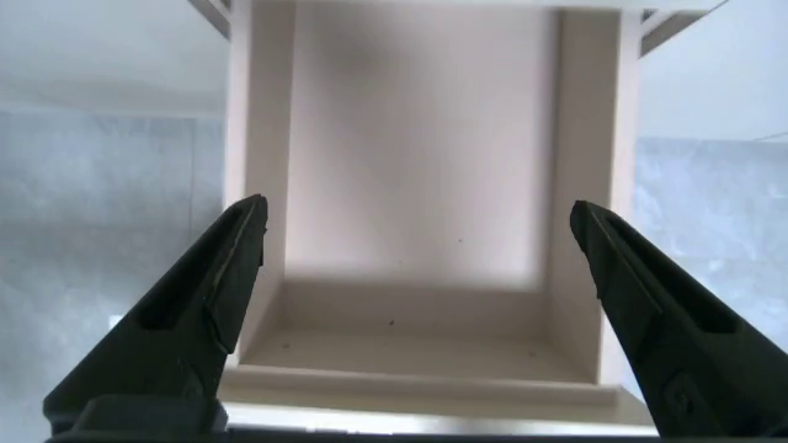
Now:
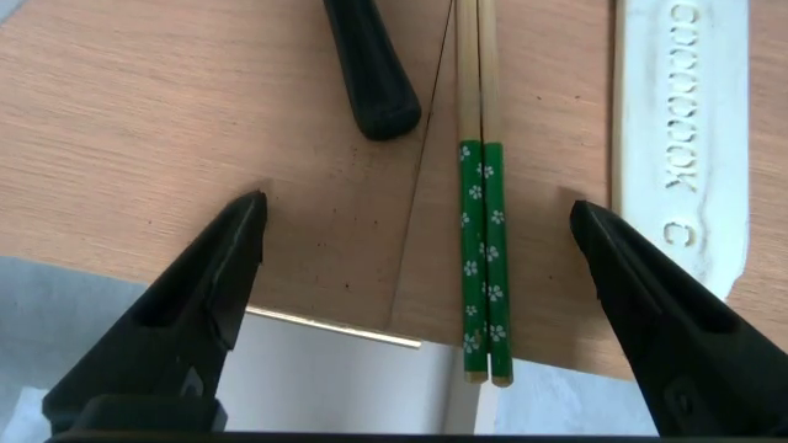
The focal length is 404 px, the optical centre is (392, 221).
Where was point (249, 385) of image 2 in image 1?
[344, 184]
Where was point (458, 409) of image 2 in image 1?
[571, 164]
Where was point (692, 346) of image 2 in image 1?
on the gripper
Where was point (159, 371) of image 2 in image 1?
on the gripper
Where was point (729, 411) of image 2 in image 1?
on the gripper
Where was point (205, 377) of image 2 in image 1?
on the gripper
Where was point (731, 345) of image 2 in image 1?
on the gripper
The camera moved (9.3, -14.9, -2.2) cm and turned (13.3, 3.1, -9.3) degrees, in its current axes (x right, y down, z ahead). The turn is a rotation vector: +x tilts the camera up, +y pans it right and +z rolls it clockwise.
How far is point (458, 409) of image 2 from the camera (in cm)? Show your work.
In image 1: (571, 164)
Lens distortion: small
With the camera's turn undone = (571, 164) rotated by (-13.3, -3.1, 9.3) degrees = (545, 285)
Parallax in y = 285 − 409 = -124 px
Pixels from centre = 285 − 221 = 64 px
Depth = (focal length × move down − pixels from centre × move ahead) ÷ parallax = (404 × (-14.9) − 64 × (-2.2)) ÷ (-124) = (-6019.6 − (-140.8)) ÷ (-124) = -5878.8 ÷ (-124) = 47.4 cm
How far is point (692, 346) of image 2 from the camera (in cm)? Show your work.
In image 1: it moves with the camera, so can't triangulate
Depth ≈ 7.3 cm
